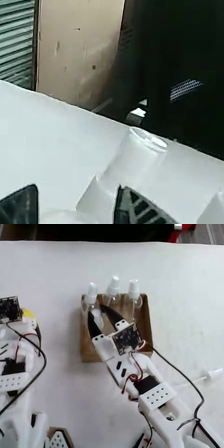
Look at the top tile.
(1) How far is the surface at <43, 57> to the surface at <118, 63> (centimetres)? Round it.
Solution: 45 cm.
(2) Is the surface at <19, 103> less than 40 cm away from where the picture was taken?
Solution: No.
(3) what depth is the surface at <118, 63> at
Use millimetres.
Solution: 1535 mm.
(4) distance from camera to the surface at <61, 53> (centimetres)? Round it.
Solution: 120 cm.
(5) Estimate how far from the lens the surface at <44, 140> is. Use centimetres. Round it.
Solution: 45 cm.
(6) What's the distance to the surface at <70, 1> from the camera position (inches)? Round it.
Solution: 46 in.
